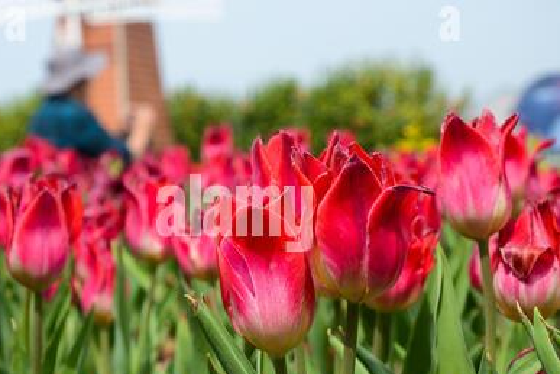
**Question:** Say the depth of the tulip flower head located at (475, 174). Use a full sentence.
**Answer:** The tulip flower head located at (475, 174) sits 0.782 m from the camera.

**Question:** Which one's nearer, the green leaf located at (452, 358) or the red tulip located at (359, 223)? Use a full sentence.
**Answer:** Measured from the camera, the closer of the green leaf located at (452, 358) and the red tulip located at (359, 223) is the red tulip.

**Question:** Please tell me the depth of the tulip stem located at (348, 370) as seen from the camera. Use a full sentence.
**Answer:** The depth of the tulip stem located at (348, 370) is 0.687 m.

**Question:** Which would the camera see as farther away: the spot at (504, 238) or the spot at (362, 189)? Use a full sentence.
**Answer:** Of the spot at (504, 238) and the spot at (362, 189), the more distant from the viewpoint is the spot at (504, 238).

**Question:** Is the spot at (236, 310) nearer the camera than the spot at (374, 334), or is it the reverse? Use a full sentence.
**Answer:** In the comparison between the spot at (236, 310) and the spot at (374, 334), the closer to the camera is the spot at (236, 310).

**Question:** what is distance between the red tulip located at (359, 223) and the tulip flower head located at (475, 174)
Use a full sentence.
**Answer:** The actual distance between the red tulip located at (359, 223) and the tulip flower head located at (475, 174) is close to 0.130 m.

